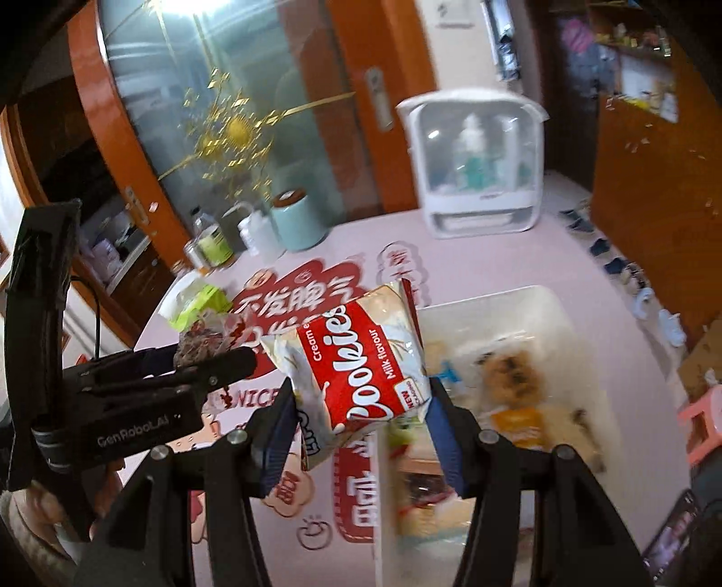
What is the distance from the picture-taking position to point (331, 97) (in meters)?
0.495

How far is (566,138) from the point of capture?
1837mm

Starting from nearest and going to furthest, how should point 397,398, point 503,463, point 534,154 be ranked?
point 503,463, point 397,398, point 534,154

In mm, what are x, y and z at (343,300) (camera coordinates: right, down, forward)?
(-34, -20, 502)

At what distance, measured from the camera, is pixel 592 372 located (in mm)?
207

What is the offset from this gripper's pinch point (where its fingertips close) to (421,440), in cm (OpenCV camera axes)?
(6.2, 10.1, 13.5)

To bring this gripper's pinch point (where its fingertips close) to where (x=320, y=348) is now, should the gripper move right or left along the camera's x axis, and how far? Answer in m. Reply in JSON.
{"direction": "left", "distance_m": 0.018}

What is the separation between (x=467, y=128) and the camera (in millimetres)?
409

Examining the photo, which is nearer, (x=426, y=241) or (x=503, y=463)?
(x=503, y=463)

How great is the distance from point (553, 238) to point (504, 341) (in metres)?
0.317

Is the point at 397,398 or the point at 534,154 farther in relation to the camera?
the point at 534,154

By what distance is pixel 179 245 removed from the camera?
0.734 metres

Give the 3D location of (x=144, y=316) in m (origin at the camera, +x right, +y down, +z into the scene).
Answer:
(-1.262, 0.033, 1.234)

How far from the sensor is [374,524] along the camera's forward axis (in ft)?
0.794

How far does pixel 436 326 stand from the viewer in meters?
0.343

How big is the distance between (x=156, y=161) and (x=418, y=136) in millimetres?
712

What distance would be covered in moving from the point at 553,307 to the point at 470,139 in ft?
1.144

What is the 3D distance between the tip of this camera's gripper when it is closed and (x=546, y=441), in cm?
20.3

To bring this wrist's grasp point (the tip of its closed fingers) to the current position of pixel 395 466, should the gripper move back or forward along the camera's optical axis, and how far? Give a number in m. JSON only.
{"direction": "forward", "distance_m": 0.137}

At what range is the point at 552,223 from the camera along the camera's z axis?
20.17 inches

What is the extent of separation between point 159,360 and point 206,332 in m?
0.047

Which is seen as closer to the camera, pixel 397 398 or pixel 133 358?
pixel 397 398

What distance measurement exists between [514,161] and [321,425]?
0.531m

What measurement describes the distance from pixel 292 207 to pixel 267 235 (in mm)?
105

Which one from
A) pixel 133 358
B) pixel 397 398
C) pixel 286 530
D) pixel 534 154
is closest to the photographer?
pixel 397 398

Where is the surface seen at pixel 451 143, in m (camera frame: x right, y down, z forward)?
(0.165, -0.310, 0.424)

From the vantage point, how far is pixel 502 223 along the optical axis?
0.505 meters
